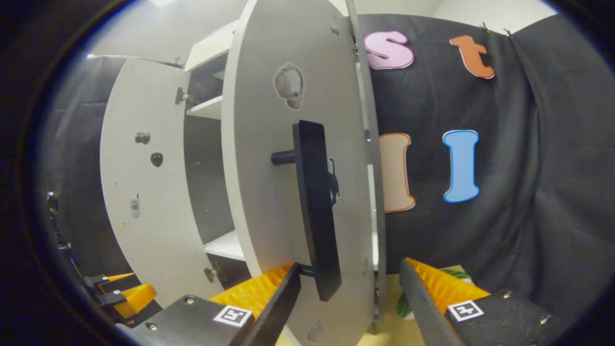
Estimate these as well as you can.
How far away from the viewer does point <385, 182> sit?
Answer:
Around 64.5 cm
Between point <222, 286> and point <402, 323>, which is nearer the lens?
Answer:
Point <402, 323>
How much distance separates the camera from point <399, 65>?
Answer:
Around 57.0 cm
What's the distance from my viewpoint to point <218, 134>?
Answer:
Around 63.7 cm
